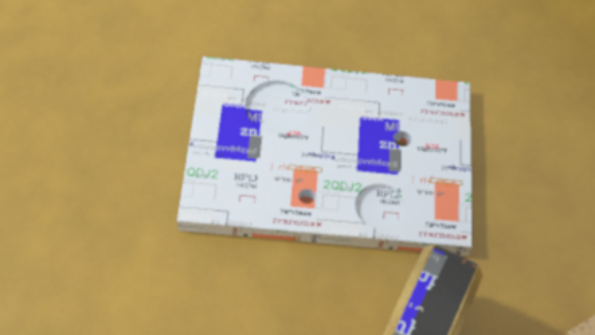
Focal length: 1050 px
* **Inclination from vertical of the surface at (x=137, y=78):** 90°
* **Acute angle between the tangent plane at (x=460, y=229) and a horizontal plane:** 0°
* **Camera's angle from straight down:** 30°
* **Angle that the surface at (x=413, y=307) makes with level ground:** 15°
